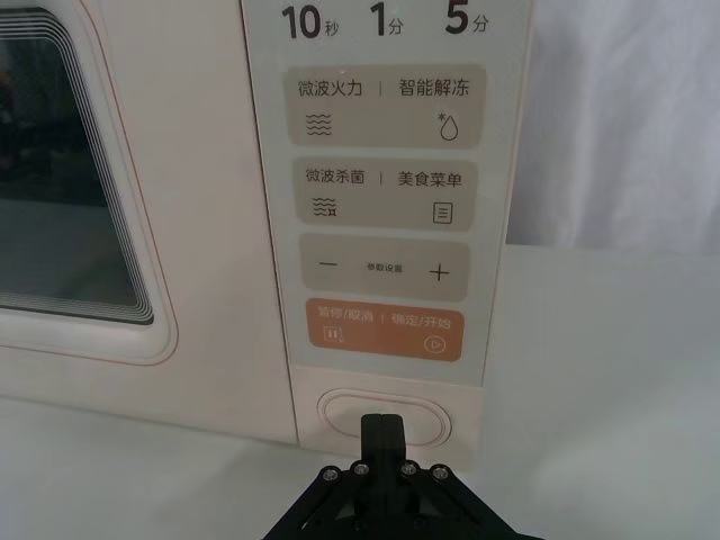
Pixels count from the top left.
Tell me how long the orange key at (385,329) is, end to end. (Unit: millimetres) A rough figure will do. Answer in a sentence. I'd guess 58 millimetres.
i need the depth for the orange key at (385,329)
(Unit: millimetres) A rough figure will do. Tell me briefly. Somewhere near 166 millimetres.
